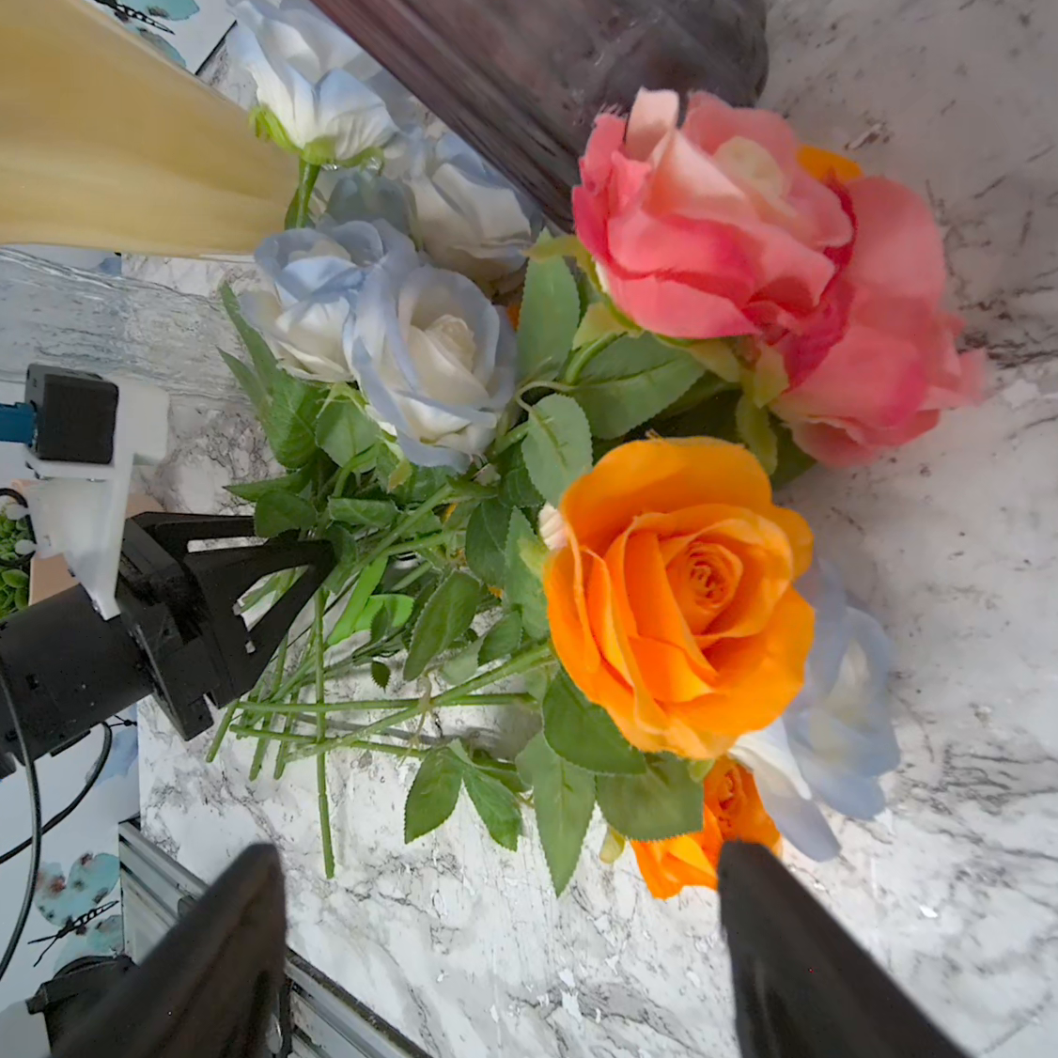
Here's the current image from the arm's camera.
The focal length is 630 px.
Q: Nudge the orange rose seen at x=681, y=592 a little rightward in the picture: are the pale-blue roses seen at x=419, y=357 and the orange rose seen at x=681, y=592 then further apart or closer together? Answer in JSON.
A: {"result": "further apart"}
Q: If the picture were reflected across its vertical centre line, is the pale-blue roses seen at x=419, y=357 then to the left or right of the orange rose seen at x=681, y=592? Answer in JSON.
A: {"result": "right"}
